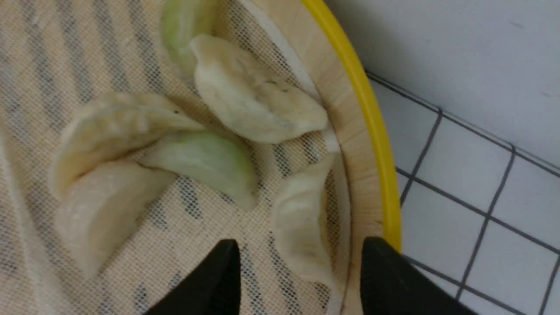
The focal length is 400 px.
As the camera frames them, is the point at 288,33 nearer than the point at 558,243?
Yes

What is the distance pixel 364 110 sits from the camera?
14.1cm

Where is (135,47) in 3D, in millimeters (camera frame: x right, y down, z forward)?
(-61, -48, 167)

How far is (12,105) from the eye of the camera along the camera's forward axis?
15.5 centimetres

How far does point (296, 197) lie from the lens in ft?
0.51

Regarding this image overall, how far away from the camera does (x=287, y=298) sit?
6.52 inches

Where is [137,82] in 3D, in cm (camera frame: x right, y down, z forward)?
(-6.0, -3.3, 16.7)

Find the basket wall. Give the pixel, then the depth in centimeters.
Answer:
(365, 175), 15.6 centimeters

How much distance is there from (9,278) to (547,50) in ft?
0.72

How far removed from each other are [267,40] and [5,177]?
11.7 cm

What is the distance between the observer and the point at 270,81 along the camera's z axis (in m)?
0.16

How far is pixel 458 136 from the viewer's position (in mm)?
222

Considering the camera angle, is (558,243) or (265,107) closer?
(265,107)

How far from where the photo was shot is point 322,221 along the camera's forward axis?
15.5 cm

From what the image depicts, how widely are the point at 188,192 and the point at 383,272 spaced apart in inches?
3.71

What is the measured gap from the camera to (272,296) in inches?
6.46

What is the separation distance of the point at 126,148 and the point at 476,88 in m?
0.16

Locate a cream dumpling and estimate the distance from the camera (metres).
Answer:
(302, 221), 0.154 metres

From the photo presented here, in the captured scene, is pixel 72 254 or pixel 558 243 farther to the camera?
pixel 558 243
